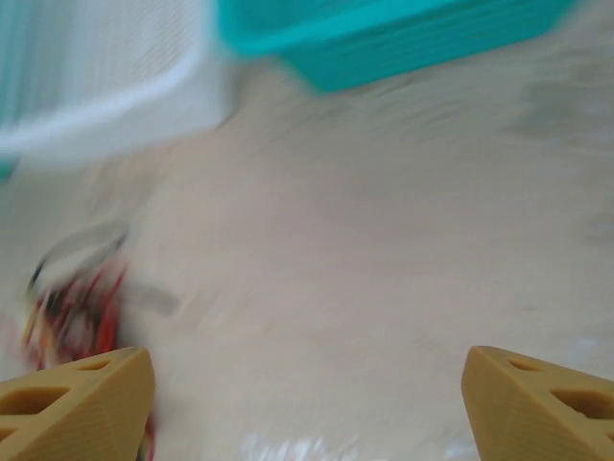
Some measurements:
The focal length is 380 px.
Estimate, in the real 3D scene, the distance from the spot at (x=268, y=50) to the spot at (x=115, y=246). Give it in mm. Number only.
234

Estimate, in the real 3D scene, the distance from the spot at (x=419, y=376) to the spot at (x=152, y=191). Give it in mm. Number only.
275

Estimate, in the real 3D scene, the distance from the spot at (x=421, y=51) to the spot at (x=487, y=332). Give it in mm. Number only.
196

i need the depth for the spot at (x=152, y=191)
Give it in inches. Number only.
13.9

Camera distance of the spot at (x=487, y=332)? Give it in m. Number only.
0.239

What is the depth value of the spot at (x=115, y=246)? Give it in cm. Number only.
34.9

